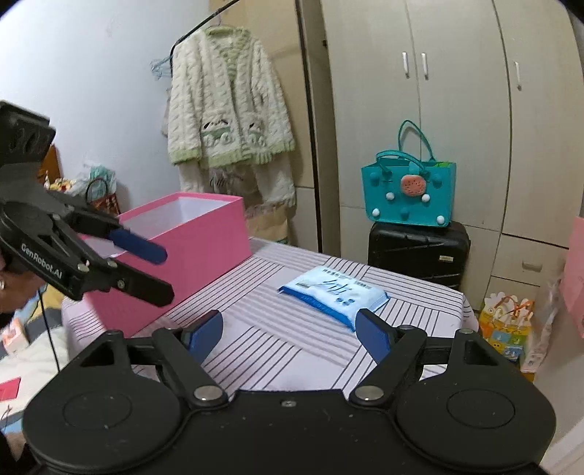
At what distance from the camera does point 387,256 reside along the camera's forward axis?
875 mm

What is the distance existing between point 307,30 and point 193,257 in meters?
1.258

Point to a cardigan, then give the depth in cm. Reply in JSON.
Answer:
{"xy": [226, 110], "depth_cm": 98.1}

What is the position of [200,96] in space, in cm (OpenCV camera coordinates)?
(-34.6, -62.1, 90.7)

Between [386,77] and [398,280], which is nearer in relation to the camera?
[398,280]

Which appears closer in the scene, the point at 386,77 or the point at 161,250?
the point at 161,250

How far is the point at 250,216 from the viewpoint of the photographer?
129.0 cm

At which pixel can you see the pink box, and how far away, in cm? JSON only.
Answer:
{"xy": [175, 263], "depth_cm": 35.8}

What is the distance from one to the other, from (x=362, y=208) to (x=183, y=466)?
1.142m

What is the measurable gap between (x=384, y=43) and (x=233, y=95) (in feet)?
2.141

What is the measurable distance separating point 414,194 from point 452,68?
0.504 m

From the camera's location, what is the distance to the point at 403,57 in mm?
728

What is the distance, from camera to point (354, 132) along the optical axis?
3.207 ft

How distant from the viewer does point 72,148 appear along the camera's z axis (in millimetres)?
1022

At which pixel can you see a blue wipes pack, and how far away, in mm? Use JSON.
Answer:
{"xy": [332, 289], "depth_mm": 351}

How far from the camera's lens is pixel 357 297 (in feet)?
1.075

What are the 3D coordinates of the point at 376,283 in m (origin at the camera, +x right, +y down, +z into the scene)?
(0.130, 0.043, 0.382)

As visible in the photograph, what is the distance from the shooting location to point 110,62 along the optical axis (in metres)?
0.977

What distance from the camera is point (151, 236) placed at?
51.6 centimetres

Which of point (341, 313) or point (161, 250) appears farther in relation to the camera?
point (341, 313)
